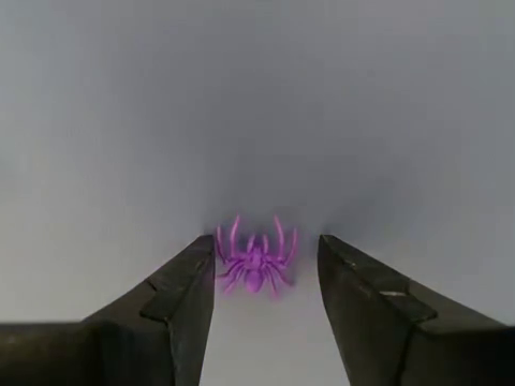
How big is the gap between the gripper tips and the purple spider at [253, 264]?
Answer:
0.7 centimeters.
